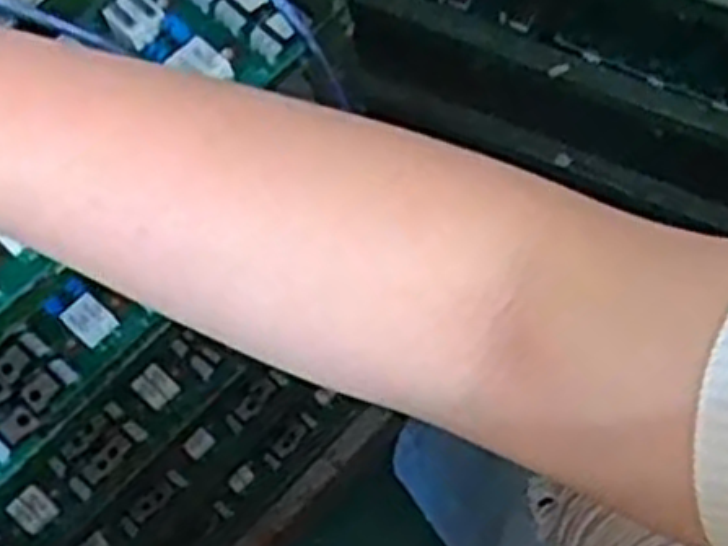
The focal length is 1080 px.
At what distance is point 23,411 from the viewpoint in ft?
1.85

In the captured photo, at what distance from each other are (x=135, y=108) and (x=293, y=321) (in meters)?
0.08

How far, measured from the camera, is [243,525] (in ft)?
2.98

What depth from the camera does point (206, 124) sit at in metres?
0.33

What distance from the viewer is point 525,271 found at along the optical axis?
313 mm

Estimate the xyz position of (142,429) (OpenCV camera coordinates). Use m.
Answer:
(-0.137, 0.098, 0.682)

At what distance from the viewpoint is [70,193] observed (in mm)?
326

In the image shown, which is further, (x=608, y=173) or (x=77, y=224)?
(x=608, y=173)

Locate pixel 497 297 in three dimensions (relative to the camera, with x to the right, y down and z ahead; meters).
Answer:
(0.039, 0.007, 0.314)

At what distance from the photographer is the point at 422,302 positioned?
1.043 ft

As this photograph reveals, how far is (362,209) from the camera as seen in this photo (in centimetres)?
31.6

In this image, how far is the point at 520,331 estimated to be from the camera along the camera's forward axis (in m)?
0.31

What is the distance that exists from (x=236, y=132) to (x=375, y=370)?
8.2 cm

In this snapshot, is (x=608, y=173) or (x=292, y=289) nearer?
(x=292, y=289)

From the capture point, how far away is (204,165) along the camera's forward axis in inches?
12.44

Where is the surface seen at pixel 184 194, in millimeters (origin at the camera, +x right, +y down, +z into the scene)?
(-50, -22, 316)

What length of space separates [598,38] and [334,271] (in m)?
0.56

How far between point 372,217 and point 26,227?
0.11 meters

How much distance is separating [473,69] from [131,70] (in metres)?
0.55

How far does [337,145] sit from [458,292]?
5.6cm
